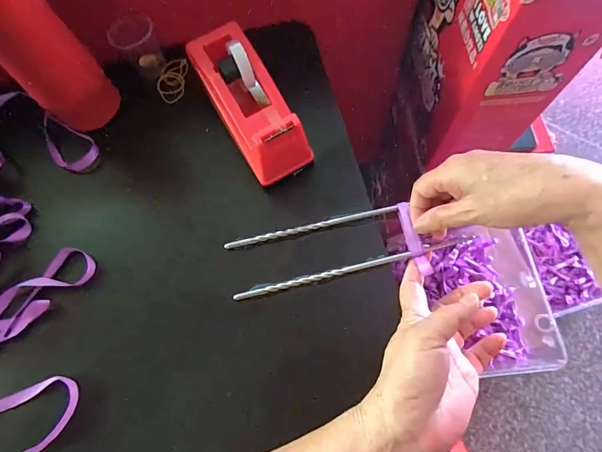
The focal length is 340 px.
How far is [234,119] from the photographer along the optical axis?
0.324m

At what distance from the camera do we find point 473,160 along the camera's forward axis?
26.0 centimetres

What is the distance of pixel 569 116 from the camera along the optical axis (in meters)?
1.292

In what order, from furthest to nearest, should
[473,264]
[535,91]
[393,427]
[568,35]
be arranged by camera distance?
[473,264] > [535,91] > [568,35] > [393,427]

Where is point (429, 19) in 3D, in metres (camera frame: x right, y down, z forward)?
(0.167, -0.267, 0.446)

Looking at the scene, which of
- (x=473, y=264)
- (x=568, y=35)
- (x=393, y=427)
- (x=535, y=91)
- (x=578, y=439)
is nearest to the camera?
(x=393, y=427)

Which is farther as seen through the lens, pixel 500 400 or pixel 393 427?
pixel 500 400

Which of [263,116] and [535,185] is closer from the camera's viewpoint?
[535,185]

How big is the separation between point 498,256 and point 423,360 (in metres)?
0.646

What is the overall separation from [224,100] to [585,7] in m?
0.310

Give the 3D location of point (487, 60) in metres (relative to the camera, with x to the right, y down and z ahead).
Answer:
(0.178, -0.158, 0.329)

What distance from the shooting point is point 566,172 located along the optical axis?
0.702 ft

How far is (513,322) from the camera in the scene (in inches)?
27.09

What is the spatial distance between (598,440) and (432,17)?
3.708 ft

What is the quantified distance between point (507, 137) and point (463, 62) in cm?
12.3

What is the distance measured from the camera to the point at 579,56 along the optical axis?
325mm

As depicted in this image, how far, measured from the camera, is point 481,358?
285 millimetres

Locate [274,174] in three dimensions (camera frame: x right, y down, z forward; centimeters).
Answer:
(-2.5, -5.0, 33.1)

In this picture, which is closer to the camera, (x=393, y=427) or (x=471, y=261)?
(x=393, y=427)

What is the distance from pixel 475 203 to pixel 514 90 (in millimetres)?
191

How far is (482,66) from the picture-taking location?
33.8 cm

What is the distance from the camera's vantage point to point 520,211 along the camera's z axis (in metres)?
0.230

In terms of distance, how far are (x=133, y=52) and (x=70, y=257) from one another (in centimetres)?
23.5
